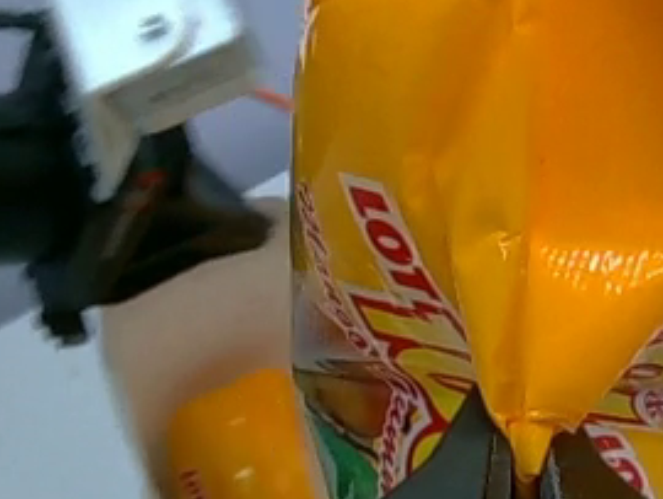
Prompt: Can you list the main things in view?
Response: A shiny orange-yellow packet, black gripper parts, a pale object with an orange patch

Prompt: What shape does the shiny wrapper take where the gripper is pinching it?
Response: Gathered into a narrow point

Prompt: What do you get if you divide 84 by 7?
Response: Dividing 84 by 7 gives 12.

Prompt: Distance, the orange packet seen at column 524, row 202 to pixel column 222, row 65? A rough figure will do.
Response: 7 inches

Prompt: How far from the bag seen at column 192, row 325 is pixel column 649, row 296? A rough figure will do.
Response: 14 inches

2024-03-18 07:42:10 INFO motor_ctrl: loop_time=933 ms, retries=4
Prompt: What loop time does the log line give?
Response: 933 ms

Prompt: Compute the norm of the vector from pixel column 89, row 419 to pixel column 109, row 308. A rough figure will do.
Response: 14 inches

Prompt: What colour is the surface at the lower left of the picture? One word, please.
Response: White

